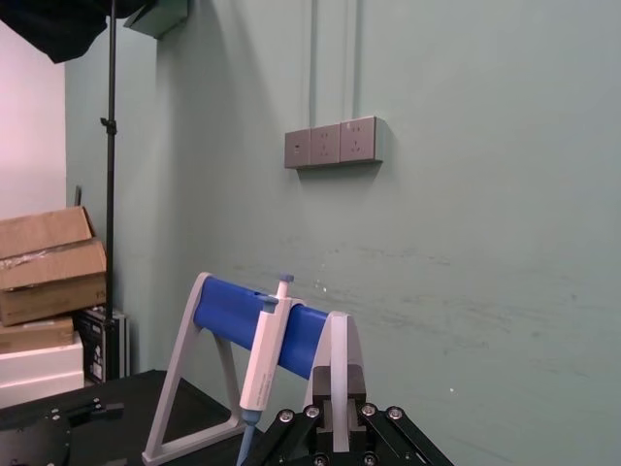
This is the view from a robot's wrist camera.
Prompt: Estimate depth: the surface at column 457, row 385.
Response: Approx. 27.2 inches

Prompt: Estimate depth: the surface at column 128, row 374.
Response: Approx. 64.6 inches

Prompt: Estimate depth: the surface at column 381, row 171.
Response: Approx. 31.1 inches

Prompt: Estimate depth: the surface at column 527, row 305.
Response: Approx. 24.1 inches

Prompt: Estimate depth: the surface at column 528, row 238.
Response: Approx. 24.0 inches

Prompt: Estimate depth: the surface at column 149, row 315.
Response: Approx. 60.3 inches

